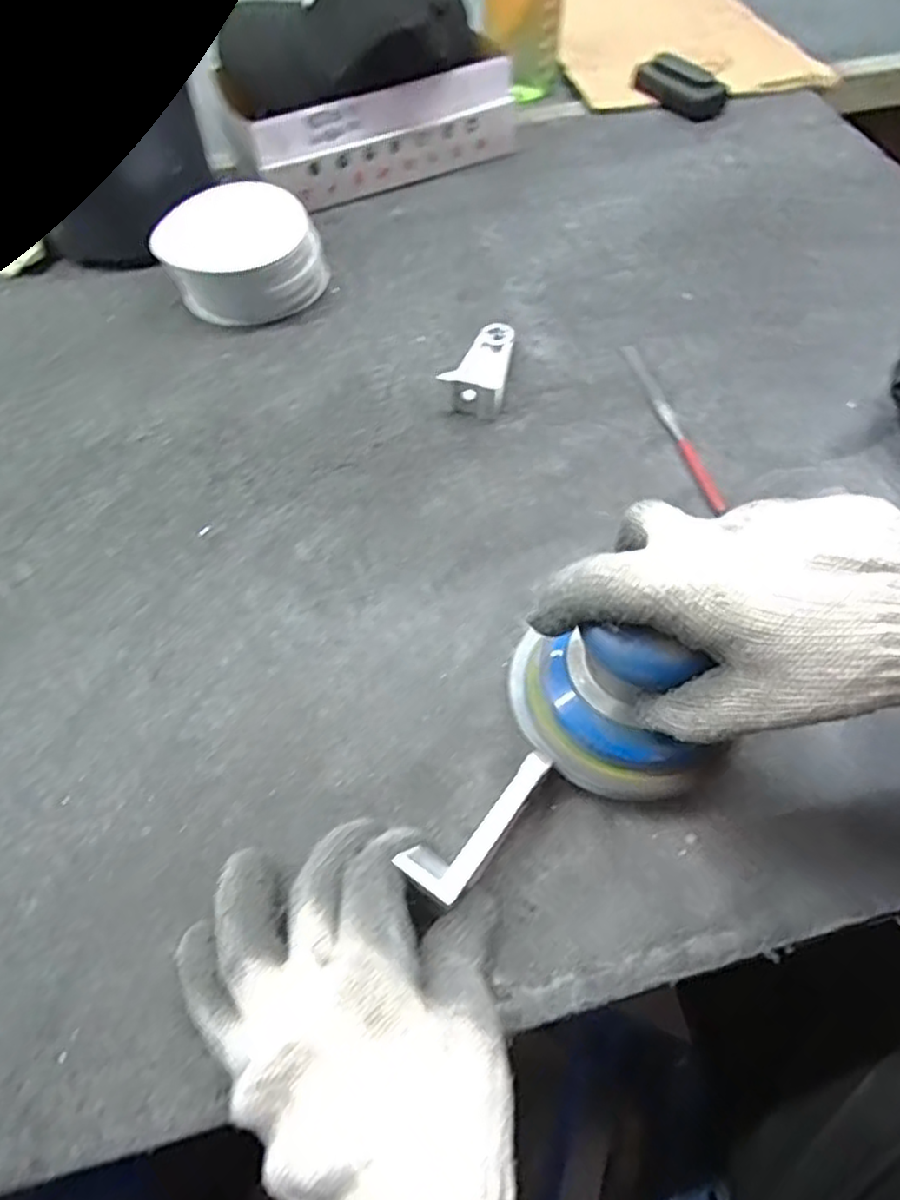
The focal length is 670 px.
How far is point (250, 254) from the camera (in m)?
0.525
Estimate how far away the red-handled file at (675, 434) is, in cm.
48.8
